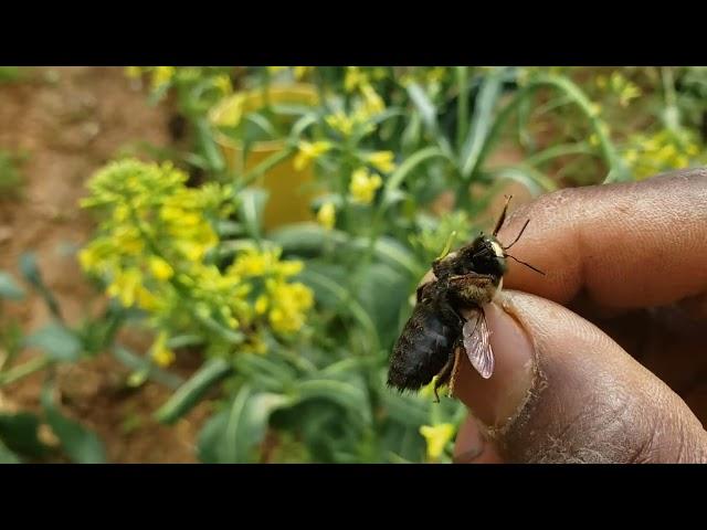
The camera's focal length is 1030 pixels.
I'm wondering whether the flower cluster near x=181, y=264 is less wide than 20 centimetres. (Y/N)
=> Y
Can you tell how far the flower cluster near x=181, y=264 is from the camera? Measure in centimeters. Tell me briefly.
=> 41.8 centimetres or so.
